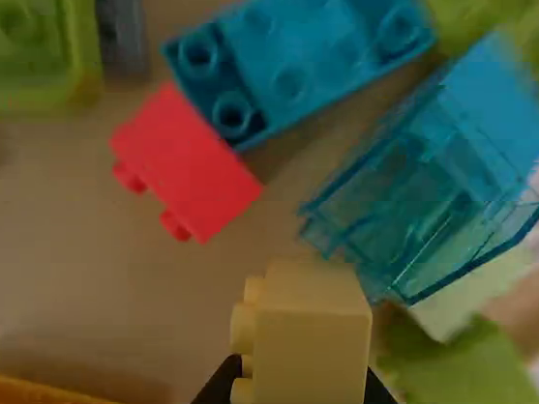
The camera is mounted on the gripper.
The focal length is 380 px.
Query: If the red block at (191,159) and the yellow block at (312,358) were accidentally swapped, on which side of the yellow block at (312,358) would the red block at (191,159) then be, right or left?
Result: right
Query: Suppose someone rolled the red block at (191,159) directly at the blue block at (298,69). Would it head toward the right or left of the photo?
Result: right
